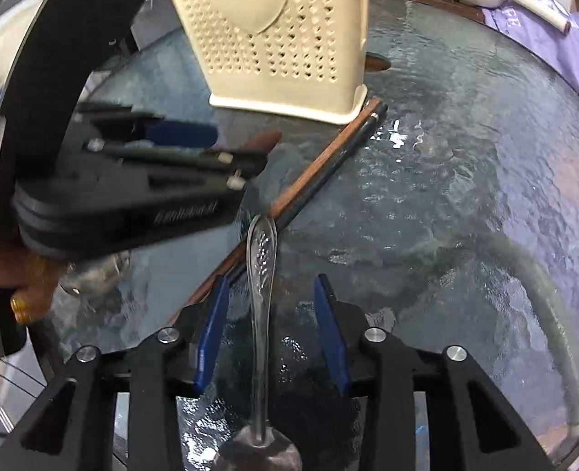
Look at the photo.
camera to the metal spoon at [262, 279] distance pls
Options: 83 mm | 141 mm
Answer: 141 mm
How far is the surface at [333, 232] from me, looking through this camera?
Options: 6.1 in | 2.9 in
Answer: 6.1 in
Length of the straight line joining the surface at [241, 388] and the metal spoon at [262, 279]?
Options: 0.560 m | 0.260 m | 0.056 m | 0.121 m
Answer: 0.056 m
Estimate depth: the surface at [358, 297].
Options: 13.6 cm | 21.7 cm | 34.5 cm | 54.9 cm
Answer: 13.6 cm
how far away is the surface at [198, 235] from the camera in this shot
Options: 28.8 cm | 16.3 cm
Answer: 16.3 cm
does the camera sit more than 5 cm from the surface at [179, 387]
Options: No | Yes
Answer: Yes
